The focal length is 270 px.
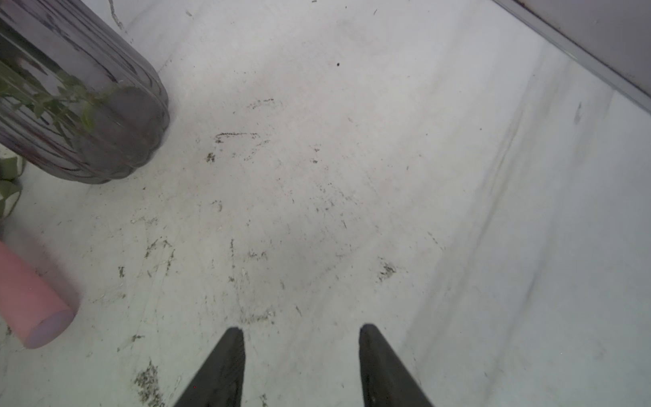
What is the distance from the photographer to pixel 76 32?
128mm

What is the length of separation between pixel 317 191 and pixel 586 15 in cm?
27.8

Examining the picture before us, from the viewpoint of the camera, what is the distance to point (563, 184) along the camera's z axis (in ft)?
0.594

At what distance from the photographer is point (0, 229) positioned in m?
0.188

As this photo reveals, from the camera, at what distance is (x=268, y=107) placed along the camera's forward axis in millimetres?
207

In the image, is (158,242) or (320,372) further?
(158,242)

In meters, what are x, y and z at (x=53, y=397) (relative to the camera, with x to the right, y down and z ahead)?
(-0.168, 0.112, 0.158)

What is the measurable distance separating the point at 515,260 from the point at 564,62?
143mm

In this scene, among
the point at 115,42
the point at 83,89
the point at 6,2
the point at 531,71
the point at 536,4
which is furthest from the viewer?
the point at 536,4

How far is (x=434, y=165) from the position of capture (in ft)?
0.619

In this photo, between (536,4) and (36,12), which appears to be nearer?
(36,12)

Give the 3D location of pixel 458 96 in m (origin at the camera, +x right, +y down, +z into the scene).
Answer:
(0.095, -0.073, 0.202)

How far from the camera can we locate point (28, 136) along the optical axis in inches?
5.45

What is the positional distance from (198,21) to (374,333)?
11.17 inches

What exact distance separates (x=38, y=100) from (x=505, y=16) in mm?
320

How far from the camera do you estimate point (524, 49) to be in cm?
21.0

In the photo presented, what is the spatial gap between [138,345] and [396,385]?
0.169m

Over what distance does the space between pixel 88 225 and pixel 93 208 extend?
1.2 cm

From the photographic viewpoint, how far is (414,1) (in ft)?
0.753

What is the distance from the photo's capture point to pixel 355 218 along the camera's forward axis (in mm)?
181

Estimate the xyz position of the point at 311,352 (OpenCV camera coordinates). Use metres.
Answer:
(-0.009, 0.079, 0.161)

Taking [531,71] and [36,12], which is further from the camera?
[531,71]

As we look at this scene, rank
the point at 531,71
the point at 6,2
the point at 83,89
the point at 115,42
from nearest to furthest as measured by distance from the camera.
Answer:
the point at 6,2, the point at 83,89, the point at 115,42, the point at 531,71
